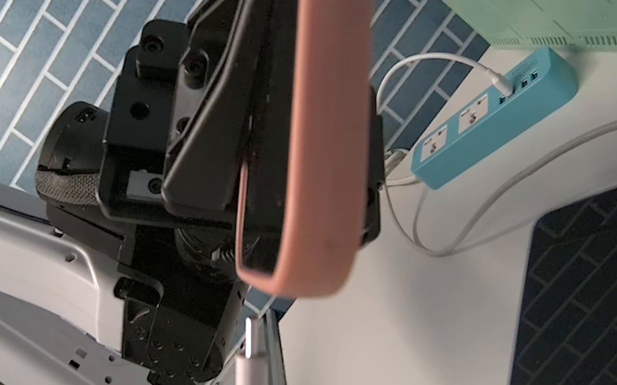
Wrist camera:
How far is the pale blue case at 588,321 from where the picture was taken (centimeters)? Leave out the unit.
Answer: 27.4
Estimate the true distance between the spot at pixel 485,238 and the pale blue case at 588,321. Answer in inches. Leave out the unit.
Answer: 5.0
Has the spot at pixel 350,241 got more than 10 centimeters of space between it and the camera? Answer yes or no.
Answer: No.
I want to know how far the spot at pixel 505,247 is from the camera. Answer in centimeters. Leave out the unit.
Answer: 37.3
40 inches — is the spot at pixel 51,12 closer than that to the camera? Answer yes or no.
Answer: Yes.
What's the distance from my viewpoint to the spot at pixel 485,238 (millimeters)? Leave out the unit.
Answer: 397
